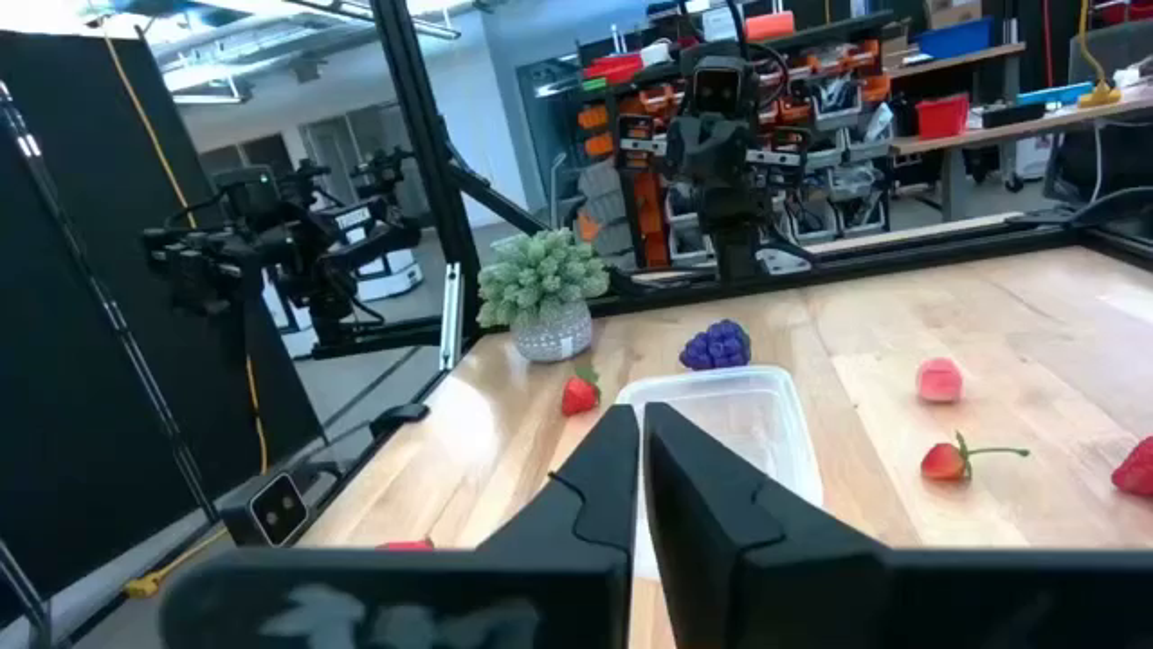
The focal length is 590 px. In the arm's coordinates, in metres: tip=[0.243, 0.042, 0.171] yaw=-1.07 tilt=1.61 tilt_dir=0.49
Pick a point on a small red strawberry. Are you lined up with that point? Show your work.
Small red strawberry: pixel (582, 393)
Going straight down, the gripper lands: below the picture
Error right in the picture ≈ -0.044 m
Error up in the picture ≈ 0.381 m
Picture right, in the arm's axes = (cos(yaw), sin(yaw)) = (cos(-1.07), sin(-1.07)) = (0.480, -0.877)
Picture up, in the arm's axes = (-sin(yaw), cos(yaw)) = (0.877, 0.480)
Move = error right · picture right + error up · picture up = -0.044 · (0.480, -0.877) + 0.381 · (0.877, 0.480) = (0.313, 0.221) m
New position = tip + move = (0.243, 0.042) + (0.313, 0.221) = (0.556, 0.263) m
Distance to move = √(0.313² + 0.221²) = 0.383 m
Lined up (within 0.02 m)? 0.383 ≥ 0.02, so no
